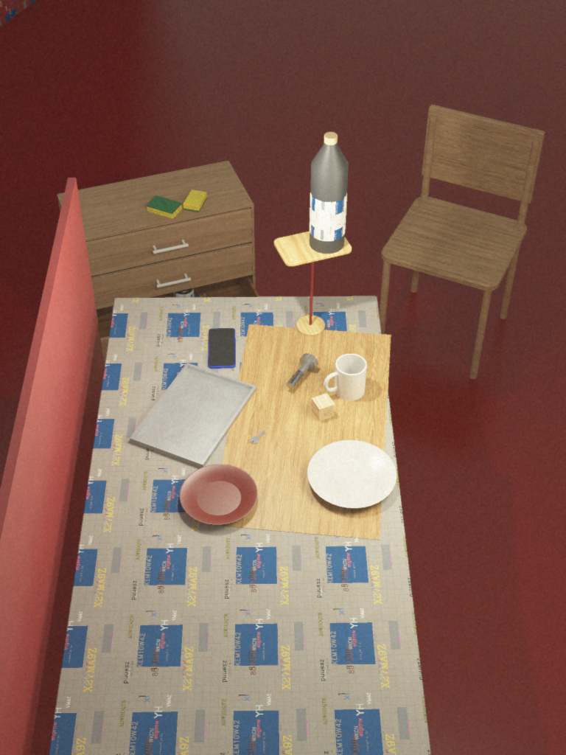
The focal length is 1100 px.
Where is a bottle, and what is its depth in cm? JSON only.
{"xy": [328, 197], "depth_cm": 260.3}
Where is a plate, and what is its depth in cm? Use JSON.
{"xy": [218, 494], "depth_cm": 252.1}
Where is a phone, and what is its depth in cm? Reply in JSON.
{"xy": [222, 348], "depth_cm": 286.7}
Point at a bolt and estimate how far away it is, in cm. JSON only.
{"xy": [306, 365], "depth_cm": 278.5}
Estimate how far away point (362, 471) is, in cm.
257.1
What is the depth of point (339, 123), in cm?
543.2
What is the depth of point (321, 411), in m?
2.671
